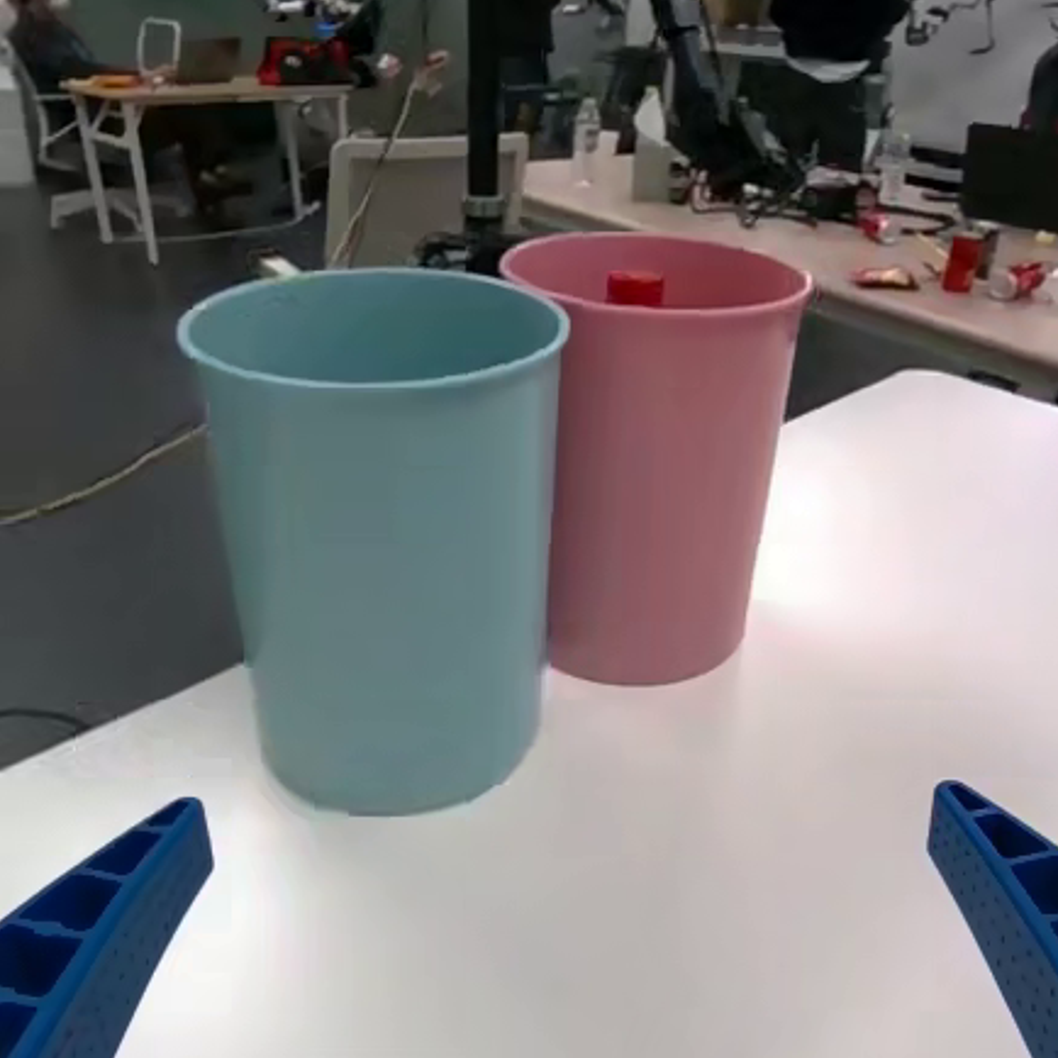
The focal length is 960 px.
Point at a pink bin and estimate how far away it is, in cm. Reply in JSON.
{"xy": [664, 461], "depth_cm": 48.1}
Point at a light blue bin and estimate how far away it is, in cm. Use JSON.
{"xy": [374, 532], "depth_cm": 37.7}
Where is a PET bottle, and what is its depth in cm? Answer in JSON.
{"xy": [632, 284], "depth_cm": 51.8}
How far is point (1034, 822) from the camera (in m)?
0.476
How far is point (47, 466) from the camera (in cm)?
284.9
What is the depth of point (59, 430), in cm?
308.0
